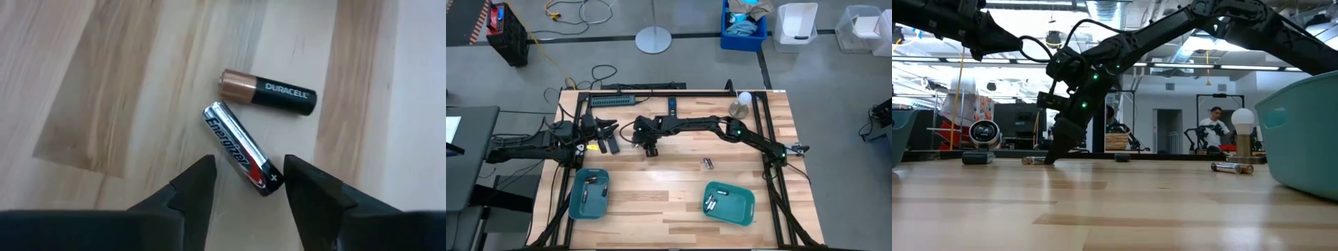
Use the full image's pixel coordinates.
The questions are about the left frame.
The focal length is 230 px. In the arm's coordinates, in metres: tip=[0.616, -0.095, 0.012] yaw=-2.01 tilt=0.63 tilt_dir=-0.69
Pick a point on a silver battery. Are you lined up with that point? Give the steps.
Silver battery: at (243, 148)
Spot straight below the gripper: (248, 165)
Offset right in the image ≈ -0.005 m
Offset up in the image ≈ 0.008 m
Image right, in the arm's axes = (cos(yaw), sin(yaw)) = (cos(-2.01), sin(-2.01)) = (-0.425, -0.905)
Image up, in the arm's axes = (-sin(yaw), cos(yaw)) = (0.905, -0.425)
Move = offset right × image right + offset up × image up = -0.005 × (-0.425, -0.905) + 0.008 × (0.905, -0.425) = (0.009, 0.001) m
Goal = tip + move = (0.616, -0.095) + (0.009, 0.001) = (0.625, -0.094) m
Distance to move = √(0.009² + 0.001²) = 0.009 m
Lined up (within 0.02 m)? 0.009 < 0.02, so yes
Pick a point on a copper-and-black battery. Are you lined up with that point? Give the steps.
Copper-and-black battery: at (269, 92)
Spot straight below the gripper: (248, 165)
Offset right in the image ≈ 0.008 m
Offset up in the image ≈ 0.035 m
Image right, in the arm's axes = (cos(yaw), sin(yaw)) = (cos(-2.01), sin(-2.01)) = (-0.425, -0.905)
Image up, in the arm's axes = (-sin(yaw), cos(yaw)) = (0.905, -0.425)
Move = offset right × image right + offset up × image up = 0.008 × (-0.425, -0.905) + 0.035 × (0.905, -0.425) = (0.028, -0.022) m
Goal = tip + move = (0.616, -0.095) + (0.028, -0.022) = (0.644, -0.117) m
Distance to move = √(0.028² + (-0.022)²) = 0.036 m
Lined up (within 0.02 m)? 0.036 ≥ 0.02, so no
